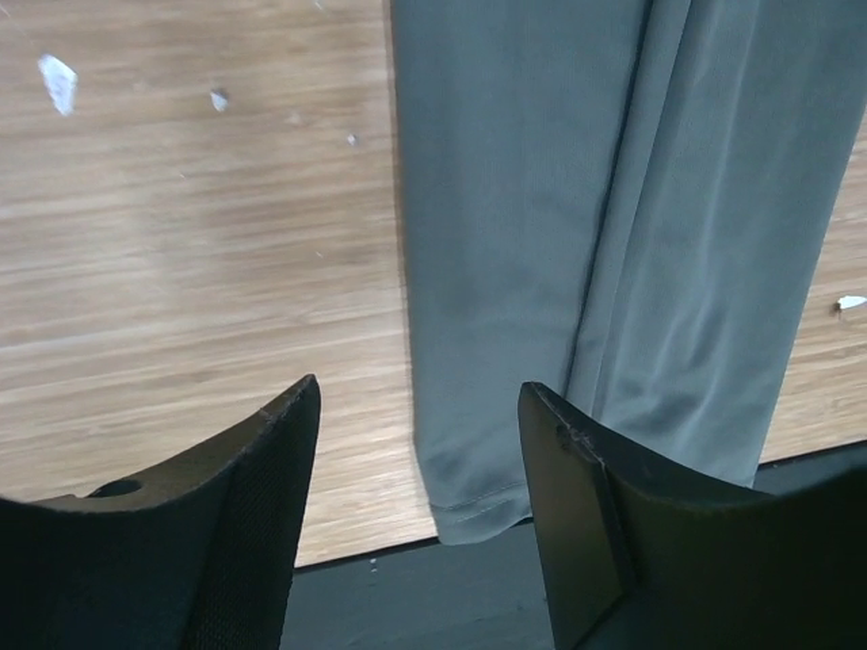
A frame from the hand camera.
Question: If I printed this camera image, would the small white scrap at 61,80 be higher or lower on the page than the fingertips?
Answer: higher

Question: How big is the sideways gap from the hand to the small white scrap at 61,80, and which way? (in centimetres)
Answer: 11.2 cm left

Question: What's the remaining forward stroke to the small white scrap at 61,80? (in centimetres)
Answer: 8.4 cm

